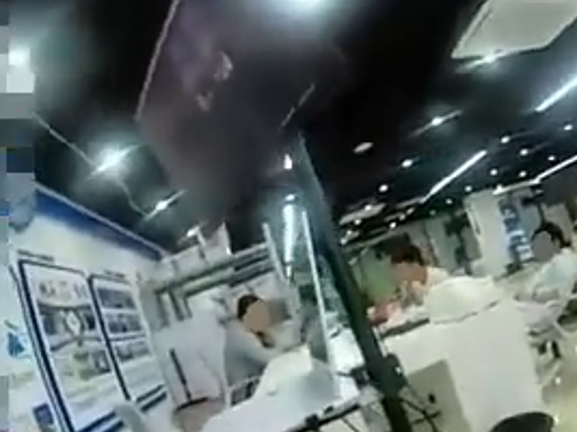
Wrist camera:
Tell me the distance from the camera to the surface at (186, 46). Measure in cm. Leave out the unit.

74

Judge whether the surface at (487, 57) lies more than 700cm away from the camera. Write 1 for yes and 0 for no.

0

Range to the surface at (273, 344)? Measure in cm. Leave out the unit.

360

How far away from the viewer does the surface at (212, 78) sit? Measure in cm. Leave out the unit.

71

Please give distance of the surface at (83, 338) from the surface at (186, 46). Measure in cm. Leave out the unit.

265

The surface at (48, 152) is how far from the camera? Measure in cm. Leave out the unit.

310

